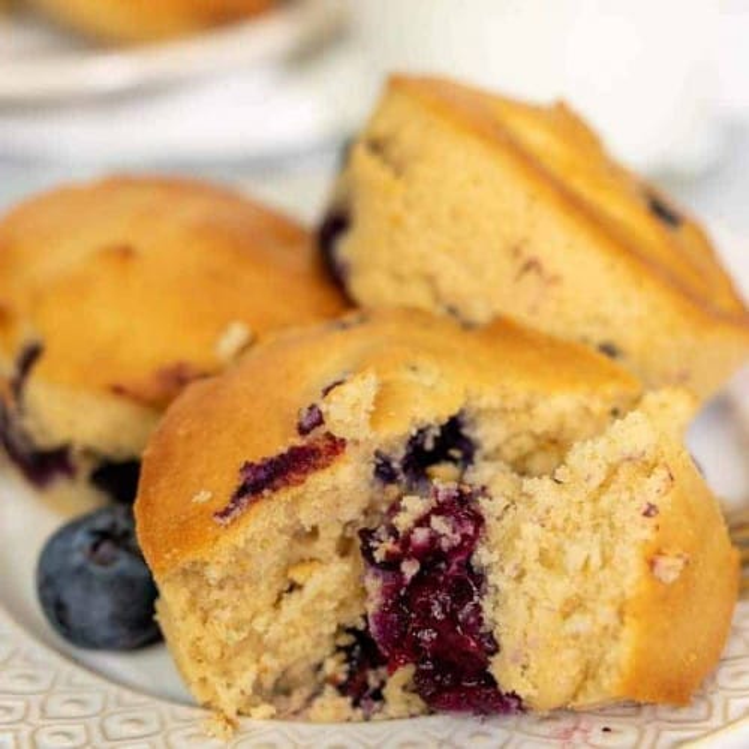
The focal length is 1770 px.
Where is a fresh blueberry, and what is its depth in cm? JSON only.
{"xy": [98, 583], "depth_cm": 22.0}
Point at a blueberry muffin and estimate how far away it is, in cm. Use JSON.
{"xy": [432, 526], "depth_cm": 20.0}
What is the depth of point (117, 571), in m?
0.220
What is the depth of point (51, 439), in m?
0.246
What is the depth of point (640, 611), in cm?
18.8
